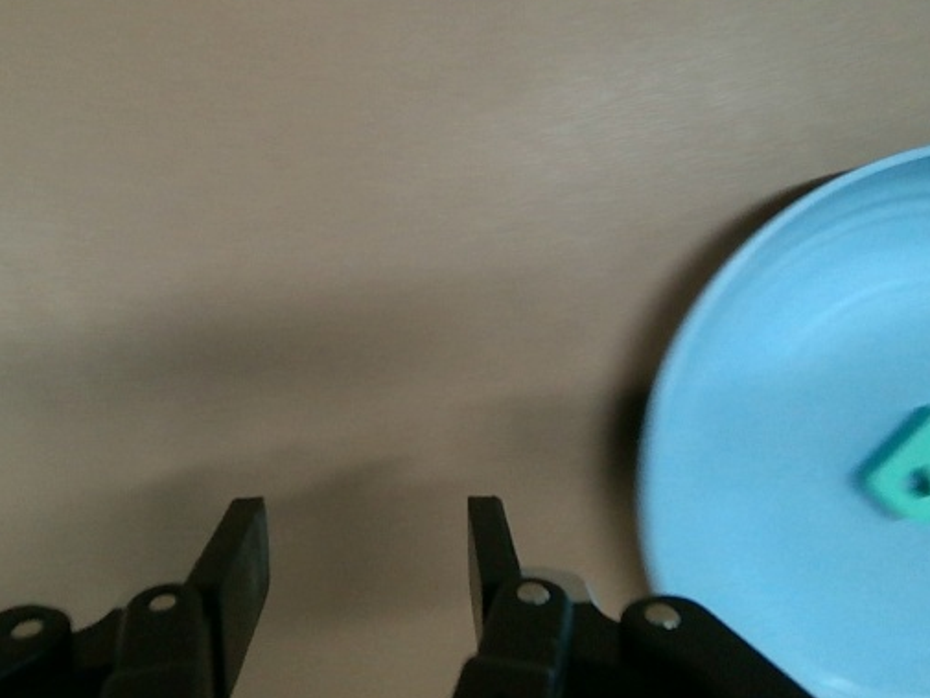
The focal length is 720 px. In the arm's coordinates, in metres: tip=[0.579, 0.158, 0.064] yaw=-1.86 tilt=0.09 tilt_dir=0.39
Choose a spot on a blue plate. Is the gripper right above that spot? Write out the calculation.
Blue plate: at (848, 321)
Spot straight below the gripper: (390, 445)
Offset right in the image ≈ 0.143 m
Offset up in the image ≈ 0.039 m
Image right, in the arm's axes = (cos(yaw), sin(yaw)) = (cos(-1.86), sin(-1.86)) = (-0.285, -0.958)
Image up, in the arm's axes = (-sin(yaw), cos(yaw)) = (0.958, -0.285)
Move = offset right × image right + offset up × image up = 0.143 × (-0.285, -0.958) + 0.039 × (0.958, -0.285) = (-0.003, -0.148) m
Target = tip + move = (0.579, 0.158) + (-0.003, -0.148) = (0.576, 0.010) m
Distance to move = √((-0.003)² + (-0.148)²) = 0.148 m
Lined up (within 0.02 m)? 0.148 ≥ 0.02, so no
